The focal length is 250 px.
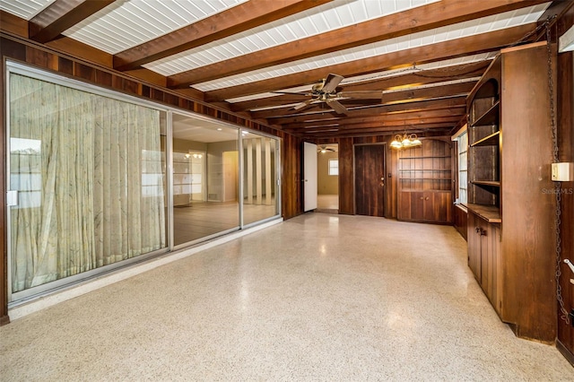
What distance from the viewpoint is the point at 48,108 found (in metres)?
2.52

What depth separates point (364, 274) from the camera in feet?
10.3

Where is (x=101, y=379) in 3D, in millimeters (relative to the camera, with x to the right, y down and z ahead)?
(-1163, 1185, 1551)

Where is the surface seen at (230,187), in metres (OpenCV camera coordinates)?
(-1.40, -0.08, 6.17)

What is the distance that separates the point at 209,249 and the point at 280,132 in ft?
12.7

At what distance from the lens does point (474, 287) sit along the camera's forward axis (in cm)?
278

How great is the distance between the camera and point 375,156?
26.1 ft

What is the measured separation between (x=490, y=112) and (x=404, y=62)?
3.39 ft

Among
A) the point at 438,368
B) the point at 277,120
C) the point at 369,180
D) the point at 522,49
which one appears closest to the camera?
the point at 438,368

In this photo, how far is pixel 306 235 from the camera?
532 cm

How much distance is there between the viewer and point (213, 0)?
6.59 feet

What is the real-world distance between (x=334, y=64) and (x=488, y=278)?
292cm

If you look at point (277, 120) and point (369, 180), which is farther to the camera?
point (369, 180)

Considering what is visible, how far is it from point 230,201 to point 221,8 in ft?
14.8

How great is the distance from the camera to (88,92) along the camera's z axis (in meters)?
2.83

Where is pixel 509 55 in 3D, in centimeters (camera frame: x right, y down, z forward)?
(175, -106, 194)

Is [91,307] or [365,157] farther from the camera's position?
[365,157]

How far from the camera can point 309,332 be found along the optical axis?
6.59 ft

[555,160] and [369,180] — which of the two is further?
[369,180]

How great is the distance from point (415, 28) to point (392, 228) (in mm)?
4742

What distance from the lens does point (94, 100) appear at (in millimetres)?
2893

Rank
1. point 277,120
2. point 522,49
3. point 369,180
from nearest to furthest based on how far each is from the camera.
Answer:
point 522,49, point 277,120, point 369,180

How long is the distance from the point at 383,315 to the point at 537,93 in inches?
85.6
